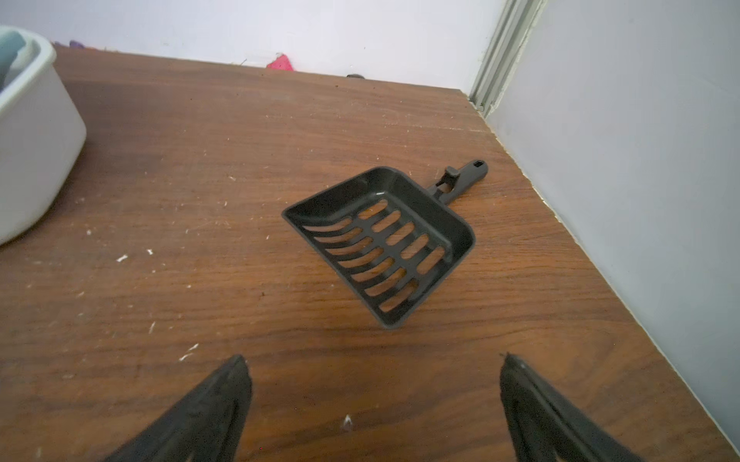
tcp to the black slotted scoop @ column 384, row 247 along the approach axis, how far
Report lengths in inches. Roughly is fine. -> I'd say 4 in.
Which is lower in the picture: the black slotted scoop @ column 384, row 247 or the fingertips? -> In the picture, the fingertips appear lower than the black slotted scoop @ column 384, row 247.
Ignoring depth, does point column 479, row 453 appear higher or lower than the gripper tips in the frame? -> In the frame, point column 479, row 453 appears lower than the gripper tips.
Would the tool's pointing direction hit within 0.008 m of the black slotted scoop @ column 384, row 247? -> no
